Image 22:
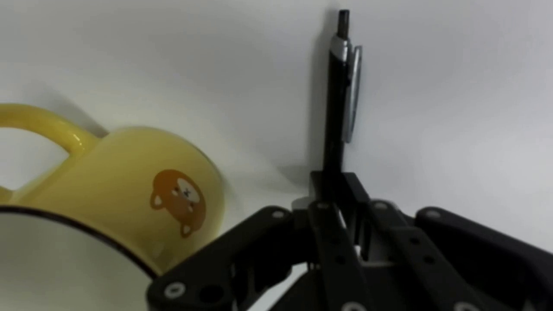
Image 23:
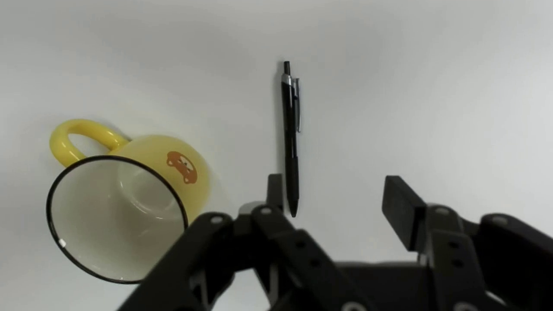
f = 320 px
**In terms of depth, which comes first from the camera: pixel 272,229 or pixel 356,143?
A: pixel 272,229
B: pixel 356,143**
A

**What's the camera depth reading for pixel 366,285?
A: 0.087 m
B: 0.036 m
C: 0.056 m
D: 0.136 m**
A

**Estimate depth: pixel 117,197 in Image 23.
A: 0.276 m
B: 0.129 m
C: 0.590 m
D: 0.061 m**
A

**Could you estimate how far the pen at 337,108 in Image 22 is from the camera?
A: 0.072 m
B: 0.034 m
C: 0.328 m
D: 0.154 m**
D

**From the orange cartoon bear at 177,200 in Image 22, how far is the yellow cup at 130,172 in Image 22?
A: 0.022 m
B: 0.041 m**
A

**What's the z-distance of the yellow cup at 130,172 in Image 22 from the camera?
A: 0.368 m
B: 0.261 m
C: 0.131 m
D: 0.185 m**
C

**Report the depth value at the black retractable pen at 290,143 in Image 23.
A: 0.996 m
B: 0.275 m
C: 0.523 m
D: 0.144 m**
B

